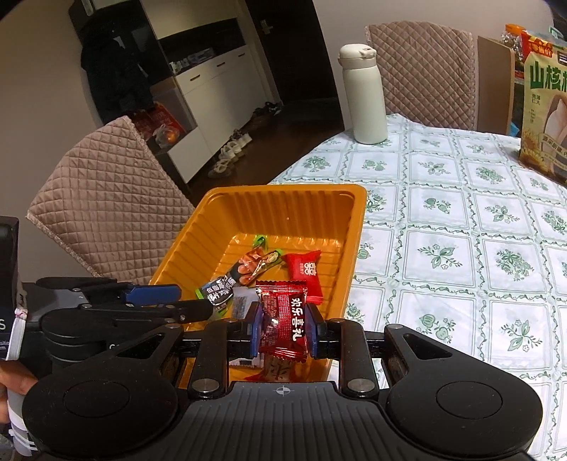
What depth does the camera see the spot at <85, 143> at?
Roughly 55.6 centimeters.
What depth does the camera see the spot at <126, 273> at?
Roughly 69.7 centimeters.
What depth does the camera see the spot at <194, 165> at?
Roughly 200.7 centimeters.
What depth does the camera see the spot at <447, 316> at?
Roughly 21.7 centimeters.
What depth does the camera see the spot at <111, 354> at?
Roughly 6.2 centimeters.
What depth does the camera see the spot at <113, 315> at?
Roughly 13.4 centimeters.
